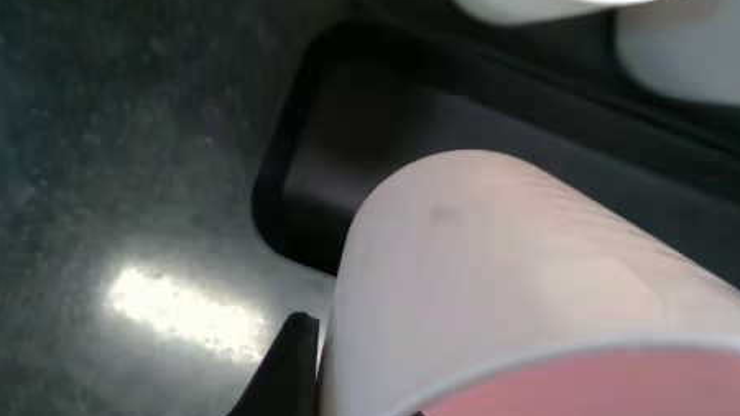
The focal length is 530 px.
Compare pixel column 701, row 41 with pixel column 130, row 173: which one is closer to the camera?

Pixel column 701, row 41, I think.

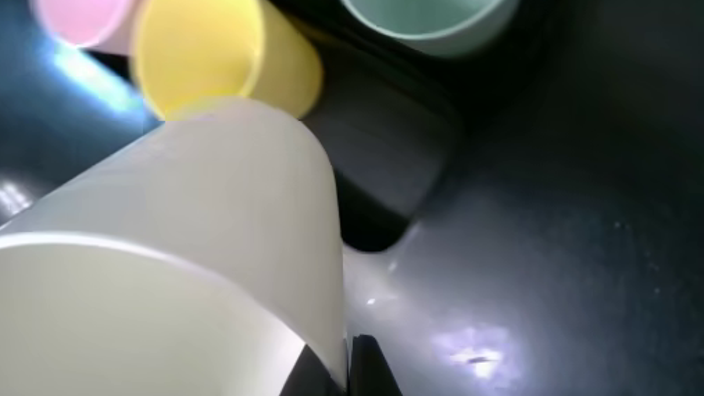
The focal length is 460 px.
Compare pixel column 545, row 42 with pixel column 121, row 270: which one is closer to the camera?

Pixel column 121, row 270, I think.

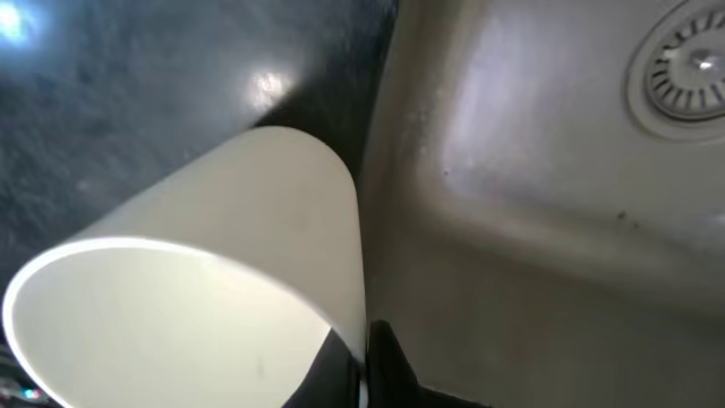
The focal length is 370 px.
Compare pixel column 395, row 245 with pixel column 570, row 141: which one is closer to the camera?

Pixel column 570, row 141, I think.

